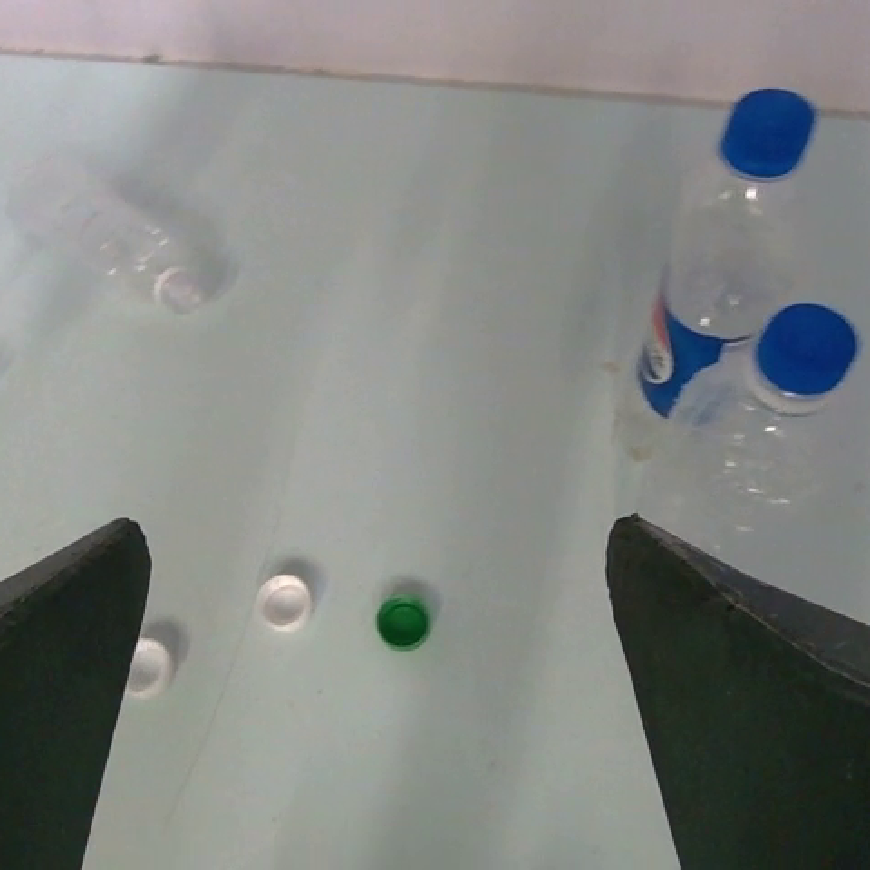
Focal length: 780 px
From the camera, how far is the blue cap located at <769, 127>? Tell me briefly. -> 27.7 centimeters, roughly.
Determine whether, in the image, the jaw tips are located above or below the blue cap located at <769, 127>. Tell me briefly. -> The jaw tips appear below the blue cap located at <769, 127> in the image.
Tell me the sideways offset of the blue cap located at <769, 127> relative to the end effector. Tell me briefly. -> It comes to 14.1 centimeters to the right.
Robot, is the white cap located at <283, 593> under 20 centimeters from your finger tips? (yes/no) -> no
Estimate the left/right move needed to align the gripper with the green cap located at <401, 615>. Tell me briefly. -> 1.4 centimeters to the right, roughly.
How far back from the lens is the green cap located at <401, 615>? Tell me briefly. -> 43.6 centimeters or so.
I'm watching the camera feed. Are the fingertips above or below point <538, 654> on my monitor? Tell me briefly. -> In the shot, the fingertips are above point <538, 654>.
